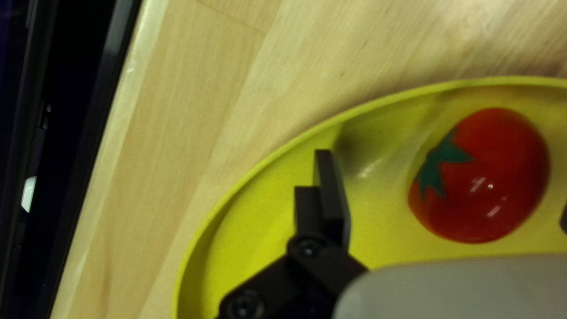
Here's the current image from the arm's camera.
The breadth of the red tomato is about 5.4 cm.
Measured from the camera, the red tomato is 15.1 cm away.
